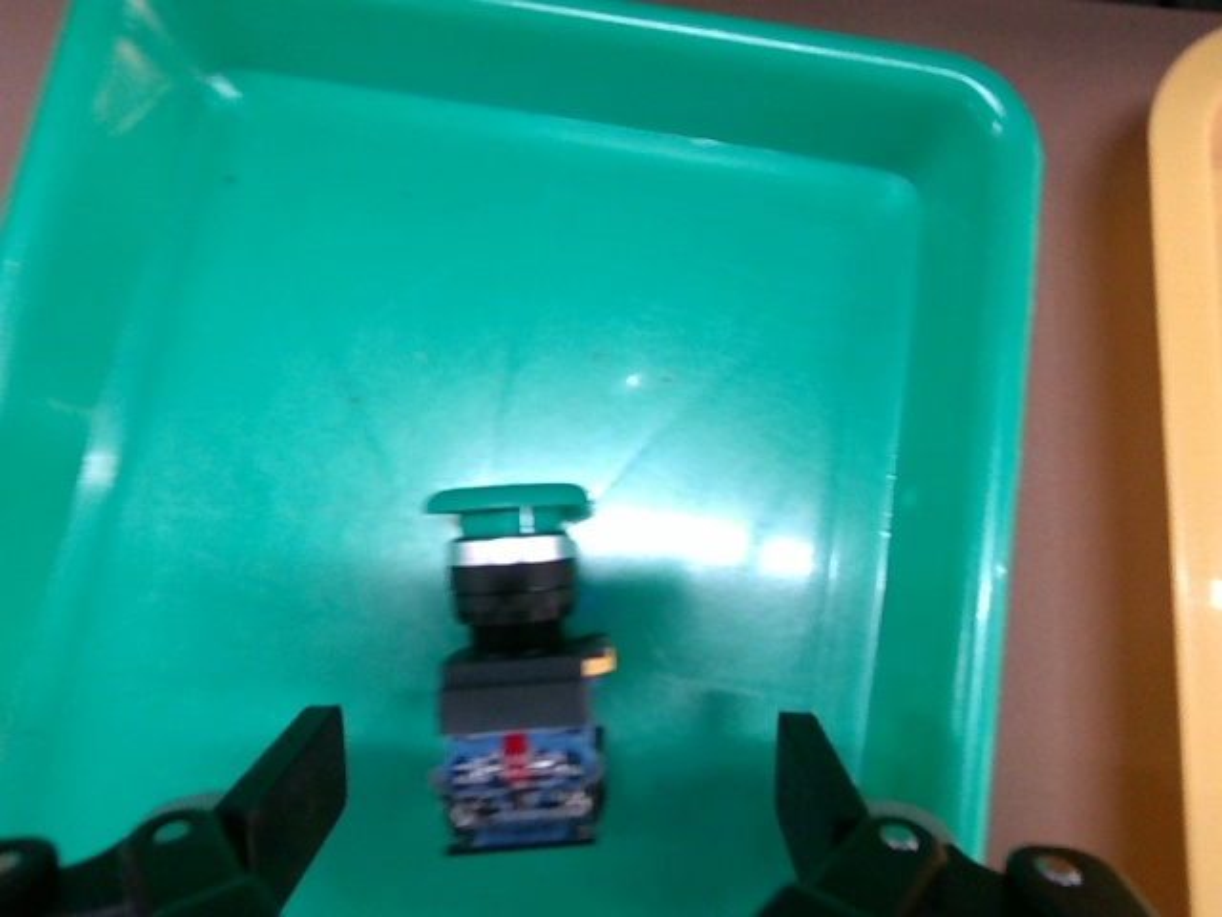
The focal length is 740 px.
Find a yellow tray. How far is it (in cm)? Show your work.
Pixel: (1186, 383)
Edge pixels: (1184, 52), (1184, 868)
Size in pixels = 868 - 52 = 816 px
Actual size ≈ 19.8 cm
Depth = focal length * actual size / size in pixels = 740 * 19.8 / 816 = 18.0 cm
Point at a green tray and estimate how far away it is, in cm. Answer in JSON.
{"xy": [860, 383], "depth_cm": 20.1}
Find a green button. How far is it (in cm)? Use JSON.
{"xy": [510, 671], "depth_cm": 15.8}
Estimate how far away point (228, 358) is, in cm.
19.8
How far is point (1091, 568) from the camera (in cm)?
19.4
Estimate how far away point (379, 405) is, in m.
0.20
